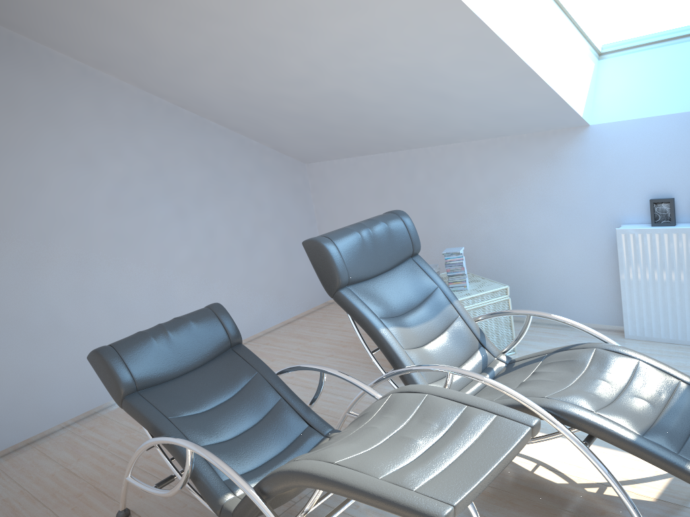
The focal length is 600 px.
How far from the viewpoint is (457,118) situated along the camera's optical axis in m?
4.36

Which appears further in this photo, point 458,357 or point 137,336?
point 458,357

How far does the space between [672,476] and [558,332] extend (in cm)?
190

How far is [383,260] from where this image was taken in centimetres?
330

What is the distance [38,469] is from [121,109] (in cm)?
268

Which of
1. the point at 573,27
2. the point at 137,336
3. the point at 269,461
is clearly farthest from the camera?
the point at 573,27

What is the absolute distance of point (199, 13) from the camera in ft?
11.4

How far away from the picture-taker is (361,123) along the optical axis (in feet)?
15.6

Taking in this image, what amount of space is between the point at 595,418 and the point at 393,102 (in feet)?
8.80

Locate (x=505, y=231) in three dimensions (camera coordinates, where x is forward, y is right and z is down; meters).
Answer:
(4.76, 1.28, -0.21)

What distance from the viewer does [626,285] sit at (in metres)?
4.10

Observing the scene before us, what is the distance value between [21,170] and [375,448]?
3.42m

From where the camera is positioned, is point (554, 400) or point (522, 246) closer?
point (554, 400)

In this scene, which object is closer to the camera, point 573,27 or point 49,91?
point 573,27

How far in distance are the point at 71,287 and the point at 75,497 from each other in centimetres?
161

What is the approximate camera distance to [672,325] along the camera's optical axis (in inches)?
156

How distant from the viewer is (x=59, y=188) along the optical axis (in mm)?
4361

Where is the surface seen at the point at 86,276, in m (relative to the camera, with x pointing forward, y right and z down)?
(4.52, -1.95, 0.13)

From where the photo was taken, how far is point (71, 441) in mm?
4153

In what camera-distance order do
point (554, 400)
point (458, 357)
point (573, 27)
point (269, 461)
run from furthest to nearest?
point (573, 27)
point (458, 357)
point (269, 461)
point (554, 400)

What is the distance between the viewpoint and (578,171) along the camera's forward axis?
424 centimetres

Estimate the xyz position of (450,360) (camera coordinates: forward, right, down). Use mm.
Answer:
(3139, 554, 536)

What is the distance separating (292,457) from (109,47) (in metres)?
3.07
